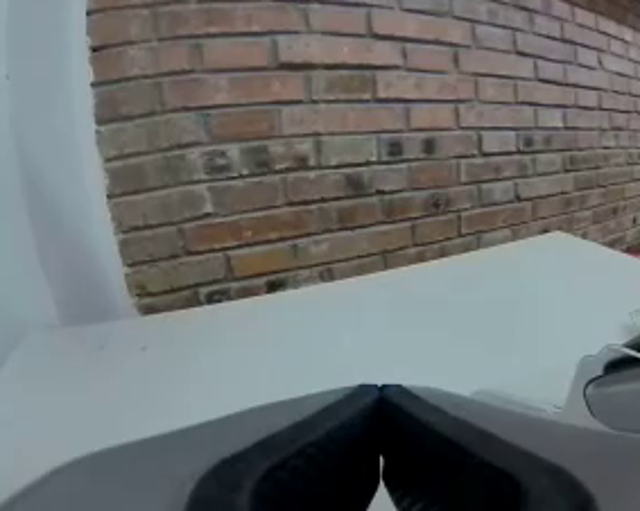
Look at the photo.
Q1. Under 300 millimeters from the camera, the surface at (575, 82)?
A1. no

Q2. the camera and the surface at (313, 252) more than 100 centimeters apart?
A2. no

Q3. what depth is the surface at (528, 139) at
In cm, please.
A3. approximately 69.8 centimeters

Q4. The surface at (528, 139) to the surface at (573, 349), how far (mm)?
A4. approximately 645 millimeters

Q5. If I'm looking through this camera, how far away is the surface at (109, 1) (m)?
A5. approximately 0.422 meters

